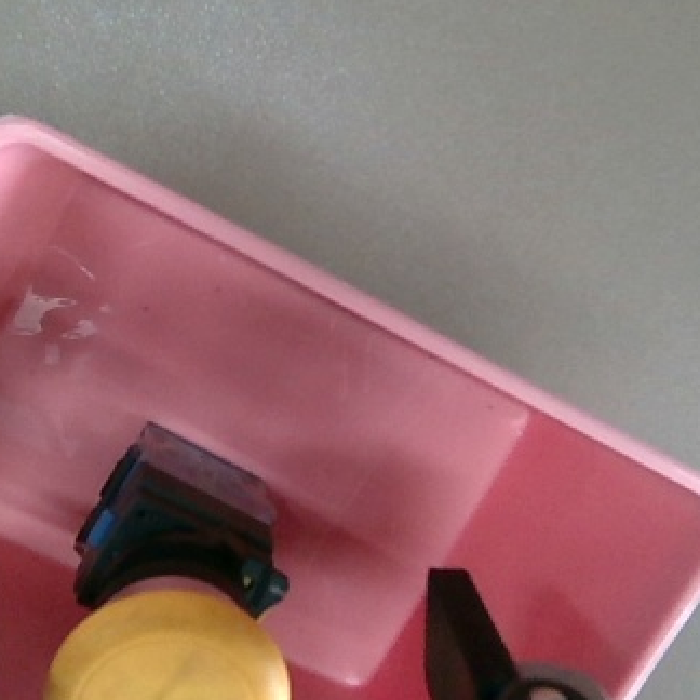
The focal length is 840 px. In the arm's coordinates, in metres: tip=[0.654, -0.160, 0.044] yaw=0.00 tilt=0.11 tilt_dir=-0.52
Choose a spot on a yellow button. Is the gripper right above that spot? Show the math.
Yellow button: at (167, 690)
Spot straight below the gripper: (216, 597)
Error right in the image ≈ -0.009 m
Error up in the image ≈ 0.004 m
Image right, in the arm's axes = (cos(yaw), sin(yaw)) = (cos(0.00), sin(0.00)) = (1.000, 0.000)
Image up, in the arm's axes = (-sin(yaw), cos(yaw)) = (0.000, 1.000)
Move = error right × image right + error up × image up = -0.009 × (1.000, 0.000) + 0.004 × (0.000, 1.000) = (-0.009, 0.004) m
New position = tip + move = (0.654, -0.160) + (-0.009, 0.004) = (0.645, -0.156) m
Distance to move = √((-0.009)² + 0.004²) = 0.010 m
Lined up (within 0.02 m)? 0.010 < 0.02, so yes
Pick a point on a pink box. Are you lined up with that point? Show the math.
Pink box: at (81, 305)
Spot straight below the gripper: (216, 597)
Error right in the image ≈ -0.028 m
Error up in the image ≈ 0.051 m
Image right, in the arm's axes = (cos(yaw), sin(yaw)) = (cos(0.00), sin(0.00)) = (1.000, 0.000)
Image up, in the arm's axes = (-sin(yaw), cos(yaw)) = (0.000, 1.000)
Move = error right × image right + error up × image up = -0.028 × (1.000, 0.000) + 0.051 × (0.000, 1.000) = (-0.028, 0.051) m
New position = tip + move = (0.654, -0.160) + (-0.028, 0.051) = (0.626, -0.109) m
Distance to move = √((-0.028)² + 0.051²) = 0.058 m
Lined up (within 0.02 m)? 0.058 ≥ 0.02, so no
